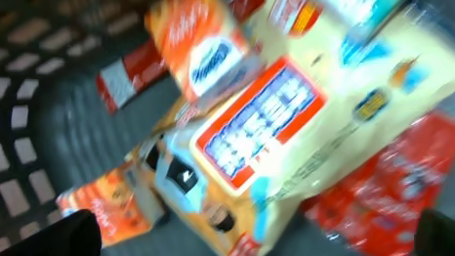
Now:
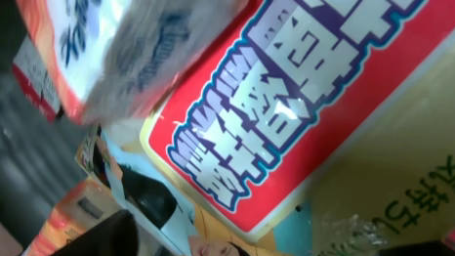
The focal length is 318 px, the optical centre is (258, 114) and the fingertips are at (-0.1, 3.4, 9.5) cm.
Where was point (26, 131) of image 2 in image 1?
[86, 117]
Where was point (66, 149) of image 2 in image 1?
[112, 134]
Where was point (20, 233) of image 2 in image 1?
[54, 186]
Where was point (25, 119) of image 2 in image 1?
[88, 110]
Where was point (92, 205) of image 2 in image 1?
[132, 176]
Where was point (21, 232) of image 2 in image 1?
[55, 186]
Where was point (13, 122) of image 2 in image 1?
[78, 110]
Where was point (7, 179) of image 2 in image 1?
[55, 148]
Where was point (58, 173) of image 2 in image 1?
[97, 149]
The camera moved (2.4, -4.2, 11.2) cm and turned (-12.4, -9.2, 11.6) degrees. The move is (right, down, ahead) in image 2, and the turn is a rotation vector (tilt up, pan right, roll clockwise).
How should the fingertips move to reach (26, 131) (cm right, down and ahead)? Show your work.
In image 1: (86, 117)
Lens distortion: small
Corrected for the turn = (86, 117) rotated by (12.4, 9.2, -11.6) degrees = (143, 78)
Disparity in x = 143 - 26 = 117 px
Pixels from centre = 143 - 258 = -115 px
Depth = (focal length · move right - pixels from centre · move ahead) / disparity = (318 · 2.4 - (-115) · 11.2) / 117 = (763.2 - (-1288)) / 117 = 2051.2 / 117 = 17.5 cm
Right of the camera = (x - centre x) · depth / focal length = (26 - 258) · 17.5 / 318 = -12.8 cm
Down from the camera = (y - centre y) · depth / focal length = (131 - 114) · 17.5 / 318 = 0.9 cm
From the fingertips = (right, down, depth) - fingertips = (-12.8, 0.9, 17.5) - (-0.1, 3.4, 9.5) = (-12.7, -2.5, 8.0) cm
Between the fingers? no
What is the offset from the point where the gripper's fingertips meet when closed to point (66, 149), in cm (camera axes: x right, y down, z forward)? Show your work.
In image 1: (112, 134)
Lens distortion: small
Corrected for the turn = (112, 134) rotated by (12.4, 9.2, -11.6) degrees = (170, 88)
Disparity in x = 170 - 66 = 104 px
Pixels from centre = 170 - 258 = -88 px
Depth = (focal length · move right - pixels from centre · move ahead) / disparity = (318 · 2.4 - (-88) · 11.2) / 104 = (763.2 - (-985.6)) / 104 = 1748.8 / 104 = 16.8 cm
Right of the camera = (x - centre x) · depth / focal length = (66 - 258) · 16.8 / 318 = -10.1 cm
Down from the camera = (y - centre y) · depth / focal length = (149 - 114) · 16.8 / 318 = 1.8 cm
From the fingertips = (right, down, depth) - fingertips = (-10.1, 1.8, 16.8) - (-0.1, 3.4, 9.5) = (-10.0, -1.6, 7.3) cm
Between the fingers? no
